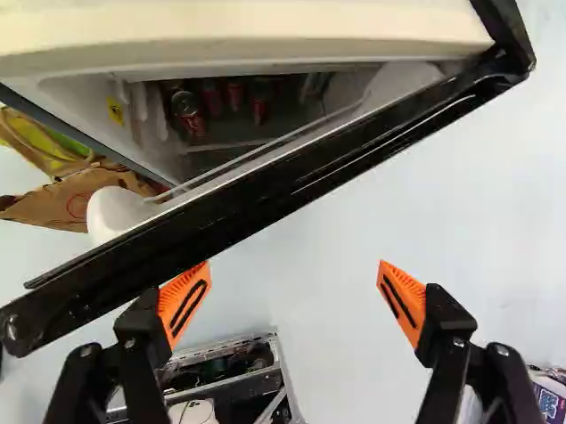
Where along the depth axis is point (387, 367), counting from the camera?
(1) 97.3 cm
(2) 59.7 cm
(1)
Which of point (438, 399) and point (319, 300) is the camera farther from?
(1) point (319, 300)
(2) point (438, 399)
(1)
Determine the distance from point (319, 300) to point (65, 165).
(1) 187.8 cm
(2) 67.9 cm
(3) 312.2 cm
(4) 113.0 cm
(4)
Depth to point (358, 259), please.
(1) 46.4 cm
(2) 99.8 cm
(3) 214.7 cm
(2)
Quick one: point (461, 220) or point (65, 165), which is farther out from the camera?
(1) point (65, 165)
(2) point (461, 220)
(2)
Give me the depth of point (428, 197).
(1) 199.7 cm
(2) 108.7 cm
(2)
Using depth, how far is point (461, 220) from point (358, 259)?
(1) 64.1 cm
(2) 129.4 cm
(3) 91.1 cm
(1)
